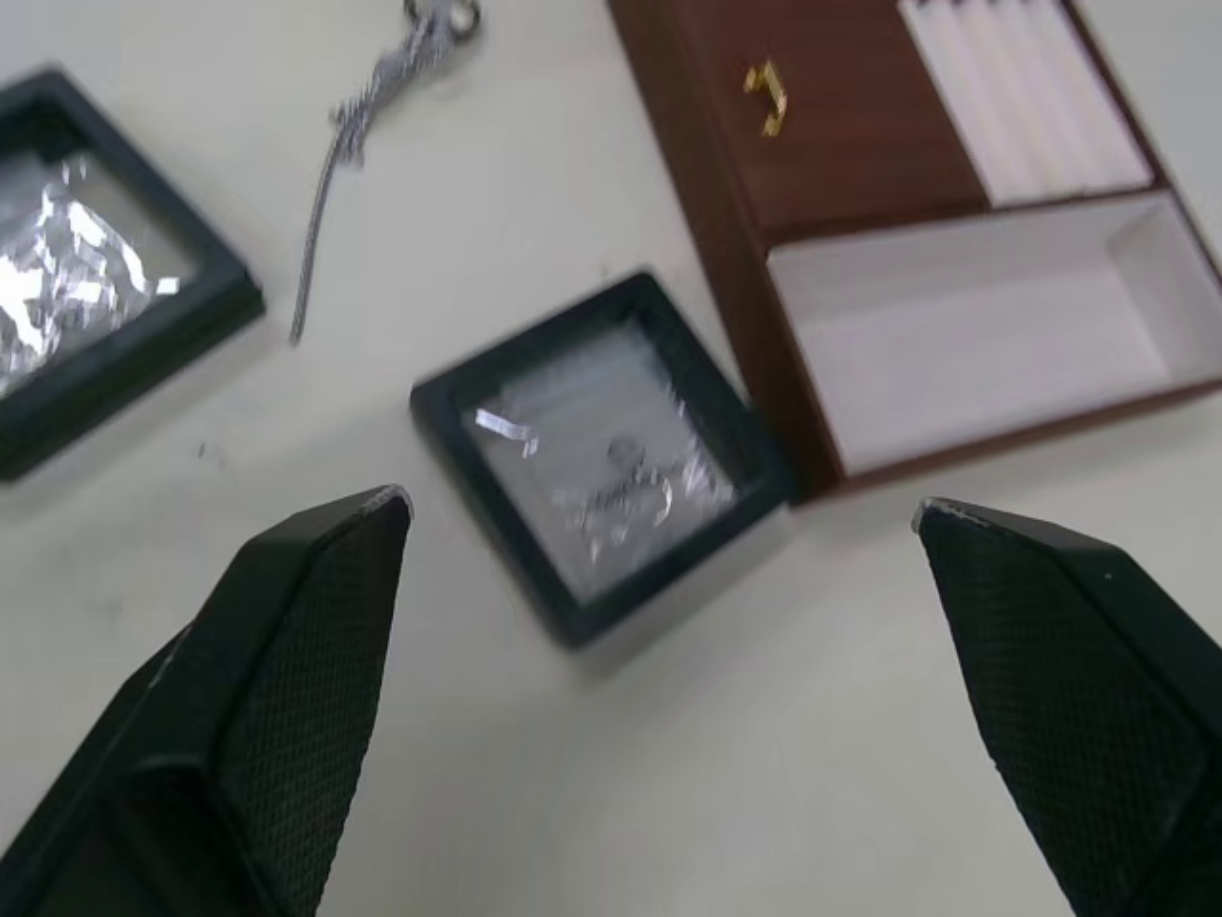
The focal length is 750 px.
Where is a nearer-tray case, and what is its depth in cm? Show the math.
Position in the image: (602, 449)
Endpoints: (525, 329), (683, 575)
Apparent span = √((683 − 525)² + (575 − 329)²) = 292 px
Actual span ≈ 6.8 cm
Distance = focal length × actual span / apparent span = 750 × 6.8 / 292 = 17.5 cm
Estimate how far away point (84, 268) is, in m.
0.161
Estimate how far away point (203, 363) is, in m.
0.171
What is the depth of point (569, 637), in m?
0.159
